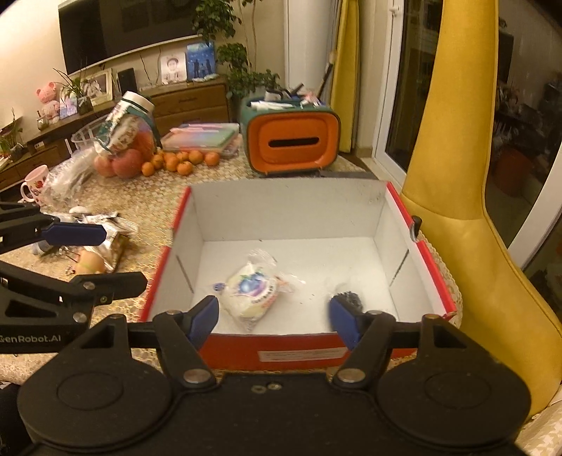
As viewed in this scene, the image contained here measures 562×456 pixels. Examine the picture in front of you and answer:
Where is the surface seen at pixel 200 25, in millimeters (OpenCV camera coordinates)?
(-474, -1360, 1193)

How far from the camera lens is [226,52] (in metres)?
1.408

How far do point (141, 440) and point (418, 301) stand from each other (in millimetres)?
283

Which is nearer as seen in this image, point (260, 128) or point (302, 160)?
point (260, 128)

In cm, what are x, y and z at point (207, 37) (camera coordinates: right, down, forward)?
(-45.8, -135.4, 132.3)

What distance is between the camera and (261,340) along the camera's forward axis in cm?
19.0

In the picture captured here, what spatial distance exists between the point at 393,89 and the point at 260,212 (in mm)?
1361

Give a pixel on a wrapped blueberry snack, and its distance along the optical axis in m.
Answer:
(251,293), 0.287 m

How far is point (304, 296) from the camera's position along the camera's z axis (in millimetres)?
333

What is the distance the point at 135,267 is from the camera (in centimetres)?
37.4

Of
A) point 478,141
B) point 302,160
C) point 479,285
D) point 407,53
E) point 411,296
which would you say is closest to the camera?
point 411,296

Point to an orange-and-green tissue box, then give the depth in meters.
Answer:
[293,140], 0.484 meters

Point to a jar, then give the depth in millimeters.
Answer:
(128, 119), 504 millimeters

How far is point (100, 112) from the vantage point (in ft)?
4.389

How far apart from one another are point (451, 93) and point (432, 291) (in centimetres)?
35.1

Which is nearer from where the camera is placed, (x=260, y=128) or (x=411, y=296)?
(x=411, y=296)

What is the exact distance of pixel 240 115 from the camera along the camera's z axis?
516mm

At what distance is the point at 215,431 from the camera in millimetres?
39

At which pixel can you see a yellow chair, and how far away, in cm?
(464,210), 39.3 cm

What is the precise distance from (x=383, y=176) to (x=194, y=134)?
46.79 inches

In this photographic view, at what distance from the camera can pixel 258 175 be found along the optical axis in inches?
21.81
